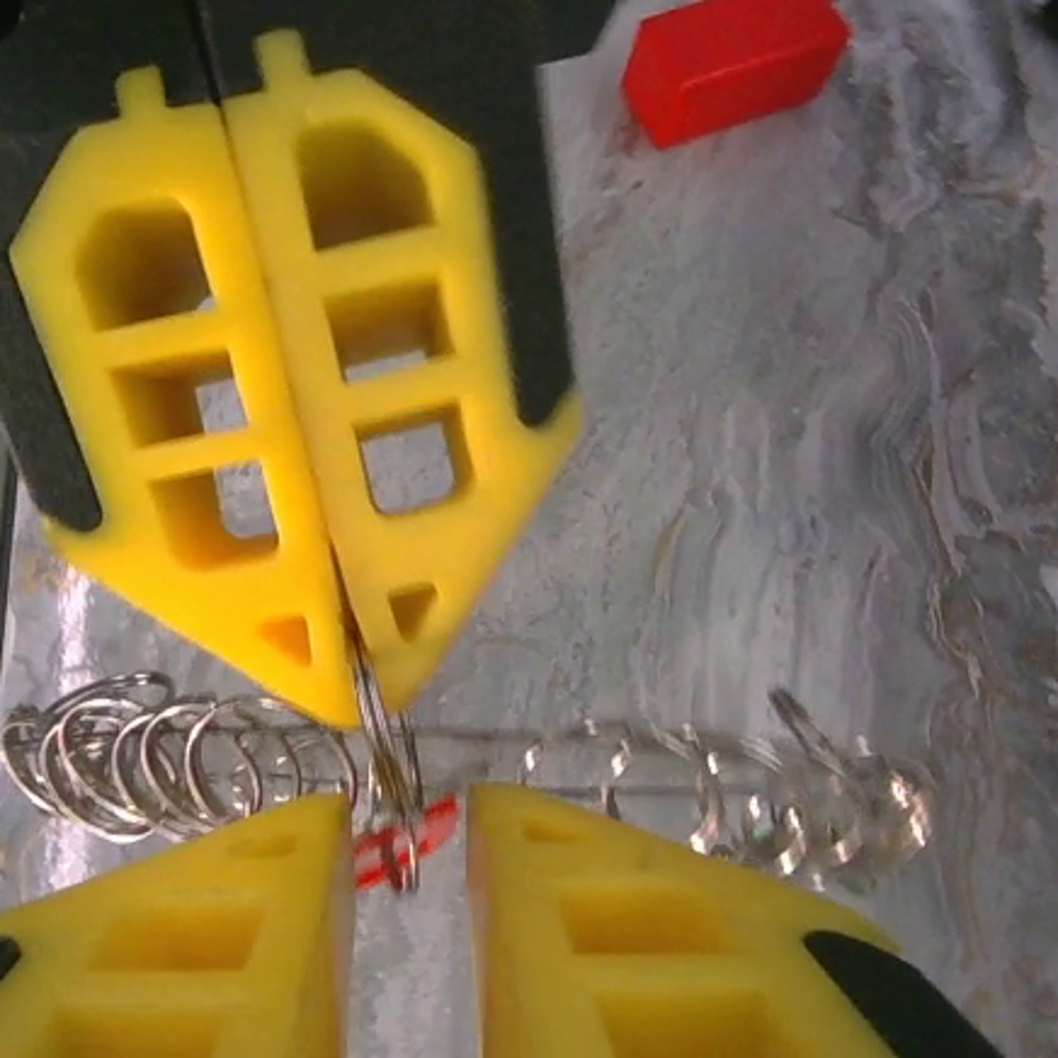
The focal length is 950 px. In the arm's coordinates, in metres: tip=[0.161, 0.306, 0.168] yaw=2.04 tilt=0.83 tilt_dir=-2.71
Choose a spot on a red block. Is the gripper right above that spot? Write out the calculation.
Red block: at (751, 52)
Spot straight below the gripper: (389, 851)
Gap right in the picture ≈ 0.112 m
Gap up in the picture ≈ 0.223 m
Picture right, in the arm's axes = (cos(yaw), sin(yaw)) = (cos(2.04), sin(2.04)) = (-0.452, 0.892)
Picture up, in the arm's axes = (-sin(yaw), cos(yaw)) = (-0.892, -0.452)
Move = gap right × picture right + gap up × picture up = 0.112 × (-0.452, 0.892) + 0.223 × (-0.892, -0.452) = (-0.250, -0.001) m
New position = tip + move = (0.161, 0.306) + (-0.250, -0.001) = (-0.089, 0.305) m
Length of the move = √((-0.250)² + (-0.001)²) = 0.250 m
Lined up (within 0.02 m)? 0.250 ≥ 0.02, so no
